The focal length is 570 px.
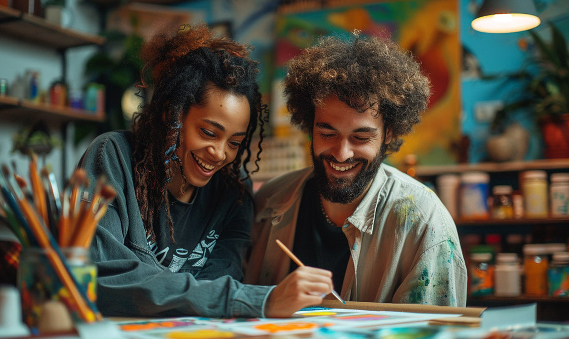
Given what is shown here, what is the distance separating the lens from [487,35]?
3.70 meters

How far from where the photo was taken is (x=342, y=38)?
215 cm

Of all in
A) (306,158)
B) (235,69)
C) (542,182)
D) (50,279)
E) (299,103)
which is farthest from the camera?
(306,158)

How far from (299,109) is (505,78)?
2.17 metres

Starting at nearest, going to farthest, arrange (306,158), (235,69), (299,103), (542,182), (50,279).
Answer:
(50,279)
(235,69)
(299,103)
(542,182)
(306,158)

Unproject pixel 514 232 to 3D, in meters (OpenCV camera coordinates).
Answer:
(1.45, 0.40, 3.57)

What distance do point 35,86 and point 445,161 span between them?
273 centimetres

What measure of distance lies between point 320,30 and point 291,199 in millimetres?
2451

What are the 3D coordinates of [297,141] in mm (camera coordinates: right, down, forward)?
(87, -196, 3959)

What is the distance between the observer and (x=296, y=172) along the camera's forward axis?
2.11 m

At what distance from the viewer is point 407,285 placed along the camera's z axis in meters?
1.59

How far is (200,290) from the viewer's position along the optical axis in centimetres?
115

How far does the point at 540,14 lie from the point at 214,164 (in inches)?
113

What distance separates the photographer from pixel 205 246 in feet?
5.42

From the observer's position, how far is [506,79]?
12.0ft

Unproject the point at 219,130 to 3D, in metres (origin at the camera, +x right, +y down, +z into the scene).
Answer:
(-0.18, -0.11, 1.59)

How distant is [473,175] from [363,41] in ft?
5.91

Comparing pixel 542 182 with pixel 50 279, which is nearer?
pixel 50 279

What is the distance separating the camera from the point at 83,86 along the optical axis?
445cm

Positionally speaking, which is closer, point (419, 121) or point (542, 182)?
point (419, 121)

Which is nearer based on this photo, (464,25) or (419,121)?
(419,121)

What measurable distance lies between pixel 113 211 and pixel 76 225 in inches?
17.8

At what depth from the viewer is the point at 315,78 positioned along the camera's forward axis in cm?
184
